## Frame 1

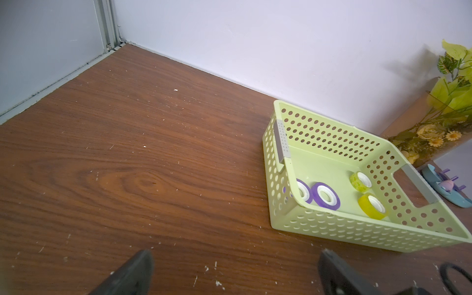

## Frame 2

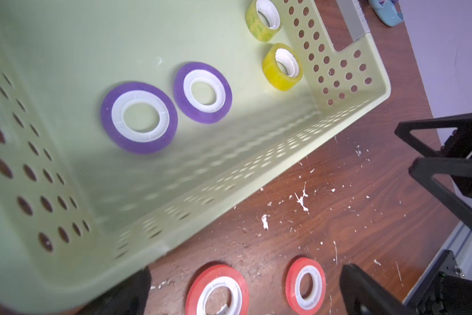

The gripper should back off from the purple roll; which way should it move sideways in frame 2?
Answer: right
